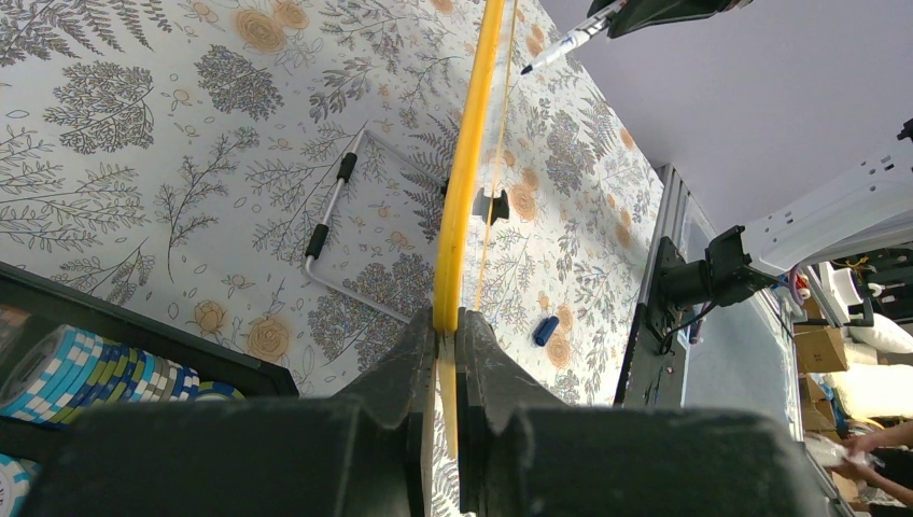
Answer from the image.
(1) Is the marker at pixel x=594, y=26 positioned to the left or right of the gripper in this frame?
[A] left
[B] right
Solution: [B] right
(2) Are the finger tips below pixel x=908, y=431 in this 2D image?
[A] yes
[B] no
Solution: [B] no
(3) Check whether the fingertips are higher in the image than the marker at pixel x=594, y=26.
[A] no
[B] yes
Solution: [A] no
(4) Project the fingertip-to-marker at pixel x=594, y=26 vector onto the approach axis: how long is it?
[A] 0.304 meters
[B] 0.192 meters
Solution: [B] 0.192 meters
